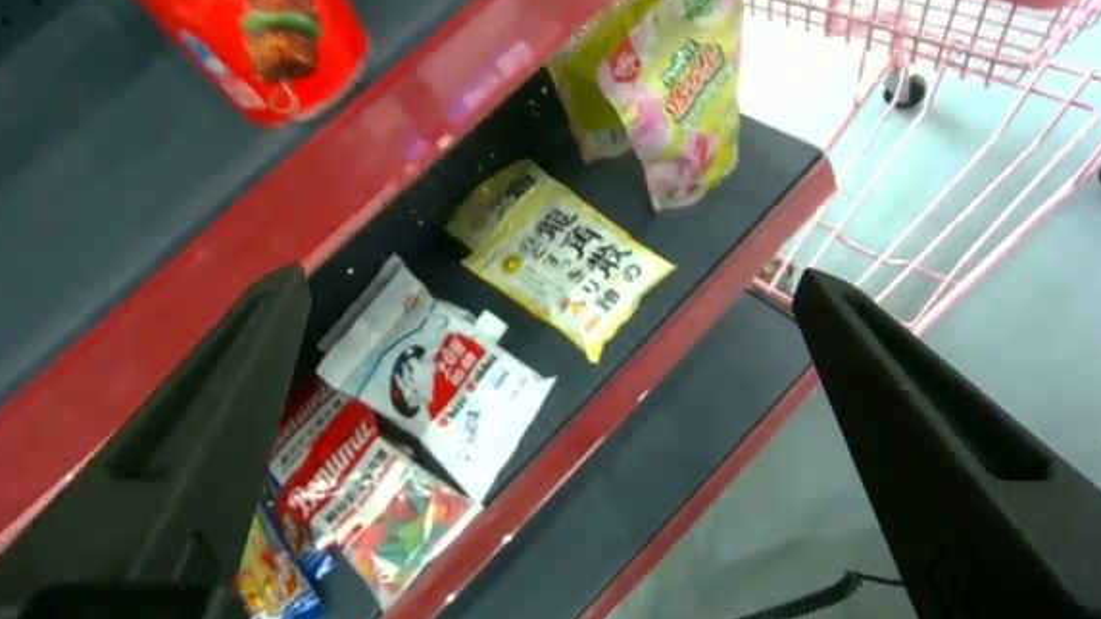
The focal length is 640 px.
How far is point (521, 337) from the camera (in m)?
0.662
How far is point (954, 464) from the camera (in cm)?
8.3
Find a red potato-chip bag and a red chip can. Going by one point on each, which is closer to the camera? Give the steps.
Red potato-chip bag: at (379, 508), depth ≈ 59.9 cm
Red chip can: at (260, 16), depth ≈ 22.8 cm
Depths: 22.8 < 59.9
Closer: red chip can
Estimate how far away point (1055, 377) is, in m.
0.966
